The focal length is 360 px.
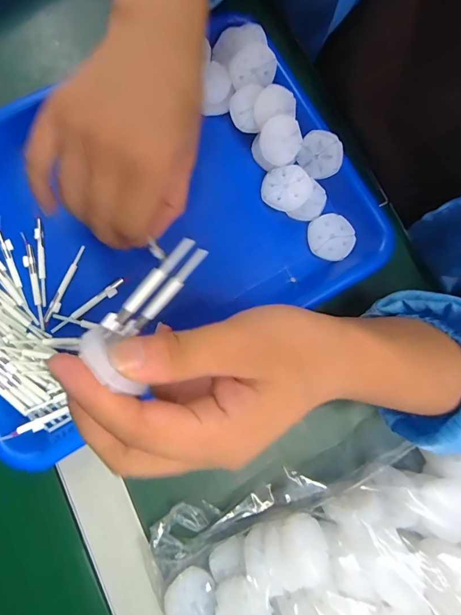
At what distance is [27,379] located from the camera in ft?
0.790

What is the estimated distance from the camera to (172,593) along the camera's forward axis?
0.265 meters

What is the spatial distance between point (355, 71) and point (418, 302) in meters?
0.187

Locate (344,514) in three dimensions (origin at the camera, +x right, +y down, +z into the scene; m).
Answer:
(0.071, 0.135, 0.283)

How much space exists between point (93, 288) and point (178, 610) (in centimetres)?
22.3

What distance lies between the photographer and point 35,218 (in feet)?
0.832

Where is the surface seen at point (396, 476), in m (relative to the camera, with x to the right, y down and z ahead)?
(0.111, 0.114, 0.299)

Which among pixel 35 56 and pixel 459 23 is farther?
pixel 35 56

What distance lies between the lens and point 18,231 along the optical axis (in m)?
0.252

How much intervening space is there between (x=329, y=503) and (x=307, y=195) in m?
0.225

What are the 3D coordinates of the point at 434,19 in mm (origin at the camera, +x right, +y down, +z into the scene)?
(123, -180, 228)

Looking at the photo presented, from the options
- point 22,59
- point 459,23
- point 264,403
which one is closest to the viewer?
point 264,403

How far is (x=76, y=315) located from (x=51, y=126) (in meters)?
0.136

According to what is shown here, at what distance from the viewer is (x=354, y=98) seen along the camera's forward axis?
1.015 feet

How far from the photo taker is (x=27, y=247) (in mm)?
253

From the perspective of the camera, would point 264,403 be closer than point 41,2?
Yes

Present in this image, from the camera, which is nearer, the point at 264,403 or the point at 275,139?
the point at 264,403

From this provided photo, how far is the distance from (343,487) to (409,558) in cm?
4.9

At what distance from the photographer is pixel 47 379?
248 mm

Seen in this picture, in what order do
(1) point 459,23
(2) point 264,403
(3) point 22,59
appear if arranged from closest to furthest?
(2) point 264,403 → (1) point 459,23 → (3) point 22,59

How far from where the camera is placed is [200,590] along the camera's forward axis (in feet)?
0.884

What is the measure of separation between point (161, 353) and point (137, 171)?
0.106 m

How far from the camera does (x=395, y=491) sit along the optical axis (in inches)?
11.59
